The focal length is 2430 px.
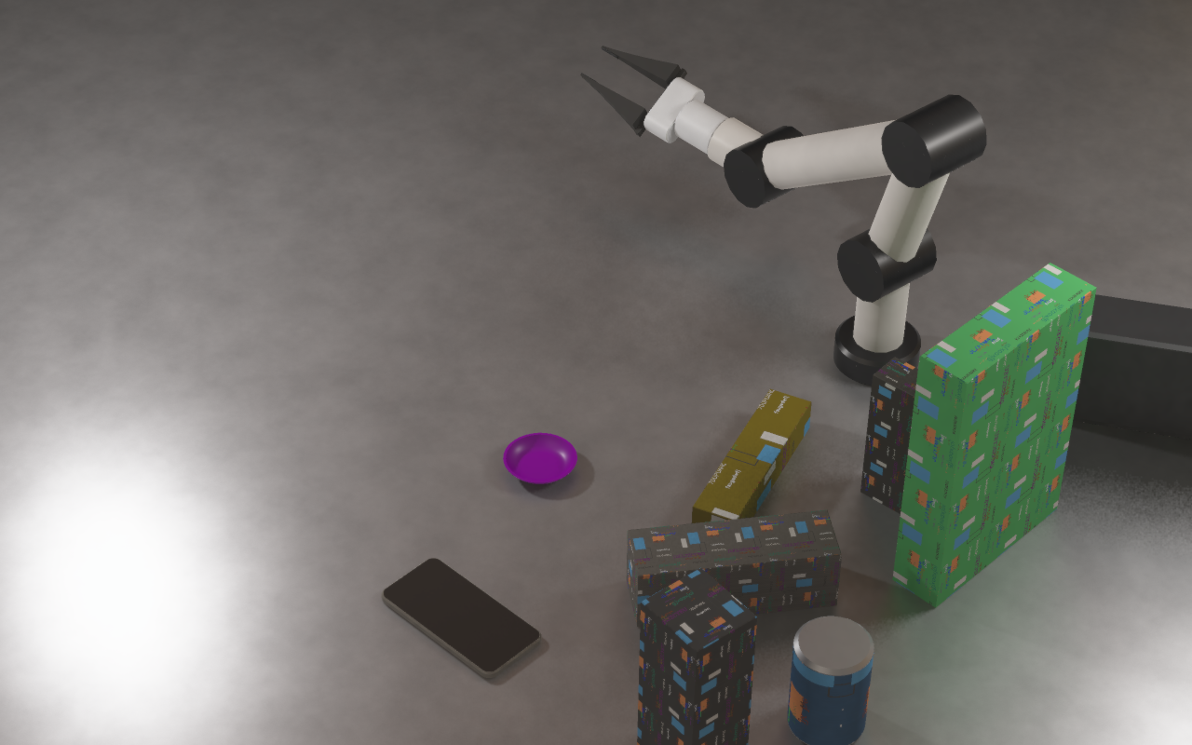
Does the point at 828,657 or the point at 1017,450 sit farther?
the point at 1017,450

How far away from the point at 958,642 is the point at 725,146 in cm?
70.5

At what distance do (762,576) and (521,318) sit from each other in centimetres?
52.7

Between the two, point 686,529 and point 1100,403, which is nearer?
point 686,529

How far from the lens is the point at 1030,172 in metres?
2.98

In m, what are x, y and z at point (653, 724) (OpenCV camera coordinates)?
(0.052, 0.322, 2.226)

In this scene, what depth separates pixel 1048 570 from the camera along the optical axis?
2456 millimetres

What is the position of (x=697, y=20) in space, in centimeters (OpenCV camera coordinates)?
(13.5, -46.8, 323.5)

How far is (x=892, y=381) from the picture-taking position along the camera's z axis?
95.60 inches

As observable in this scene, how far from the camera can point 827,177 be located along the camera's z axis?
8.689ft

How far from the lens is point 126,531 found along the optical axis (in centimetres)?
249.1

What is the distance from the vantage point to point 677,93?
285.4 centimetres

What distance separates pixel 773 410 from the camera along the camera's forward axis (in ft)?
8.47

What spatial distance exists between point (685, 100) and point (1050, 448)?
26.39 inches

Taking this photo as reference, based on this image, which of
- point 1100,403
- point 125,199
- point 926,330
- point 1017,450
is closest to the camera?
point 1017,450

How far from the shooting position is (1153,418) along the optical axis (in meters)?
2.58

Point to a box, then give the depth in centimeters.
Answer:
(742, 560), 236.3 centimeters

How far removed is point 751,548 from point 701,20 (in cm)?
107.2
